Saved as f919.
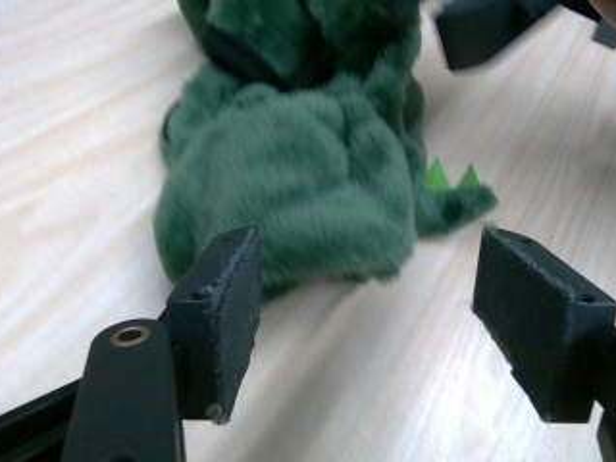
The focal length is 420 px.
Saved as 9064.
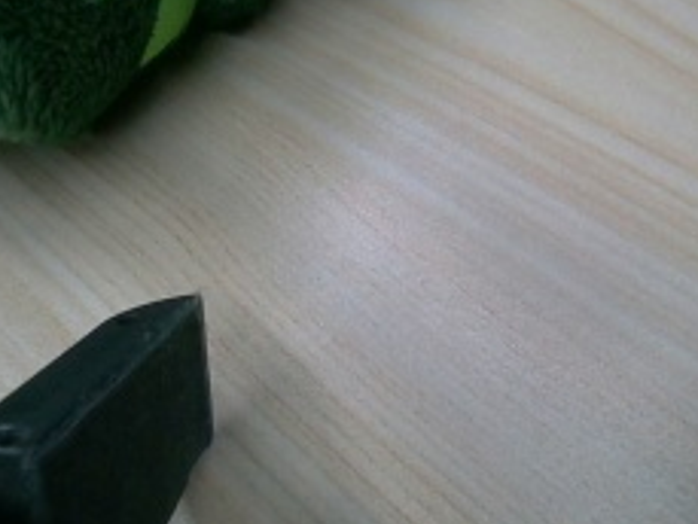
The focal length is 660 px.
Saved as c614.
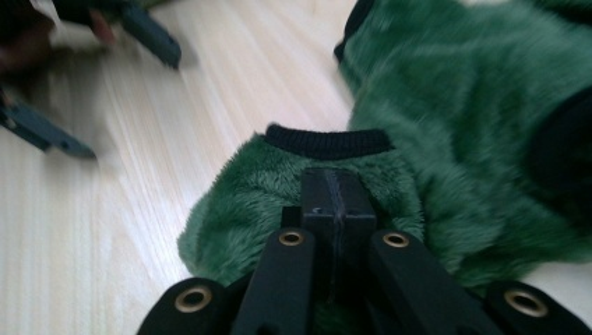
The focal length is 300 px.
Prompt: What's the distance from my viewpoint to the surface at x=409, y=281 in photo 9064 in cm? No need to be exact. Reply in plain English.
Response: Its depth is about 11 cm.

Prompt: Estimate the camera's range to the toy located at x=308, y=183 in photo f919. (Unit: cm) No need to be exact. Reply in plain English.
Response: Around 13 cm.

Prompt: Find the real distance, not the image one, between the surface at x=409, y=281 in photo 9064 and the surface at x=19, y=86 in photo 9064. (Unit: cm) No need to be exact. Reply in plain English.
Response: About 7 cm apart.

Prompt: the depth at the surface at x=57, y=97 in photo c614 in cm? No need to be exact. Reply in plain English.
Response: Estimated at 21 cm.

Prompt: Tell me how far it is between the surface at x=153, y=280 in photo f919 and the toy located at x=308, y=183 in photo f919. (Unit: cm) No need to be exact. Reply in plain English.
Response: Roughly 8 cm in a straight line.

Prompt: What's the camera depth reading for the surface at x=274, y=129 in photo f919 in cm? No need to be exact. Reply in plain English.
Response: 13 cm, roughly.

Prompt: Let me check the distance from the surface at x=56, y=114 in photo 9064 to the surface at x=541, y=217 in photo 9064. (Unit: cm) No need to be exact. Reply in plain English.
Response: Roughly 8 cm in a straight line.

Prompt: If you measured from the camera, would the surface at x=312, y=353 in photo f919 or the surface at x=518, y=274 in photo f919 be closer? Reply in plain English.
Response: The nearer one is the surface at x=518, y=274 in photo f919.

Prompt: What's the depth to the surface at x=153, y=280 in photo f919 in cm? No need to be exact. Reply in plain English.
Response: The depth is 16 cm.

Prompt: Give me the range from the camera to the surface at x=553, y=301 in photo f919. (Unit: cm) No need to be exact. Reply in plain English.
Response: The camera is 7 cm from the surface at x=553, y=301 in photo f919.

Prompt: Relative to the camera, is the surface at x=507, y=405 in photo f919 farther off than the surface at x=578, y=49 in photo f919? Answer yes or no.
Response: No

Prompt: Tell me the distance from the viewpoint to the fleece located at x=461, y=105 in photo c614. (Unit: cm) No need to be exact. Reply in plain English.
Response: Somewhere near 11 cm.

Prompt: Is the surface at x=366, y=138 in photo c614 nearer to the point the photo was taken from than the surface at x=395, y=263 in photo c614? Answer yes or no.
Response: No

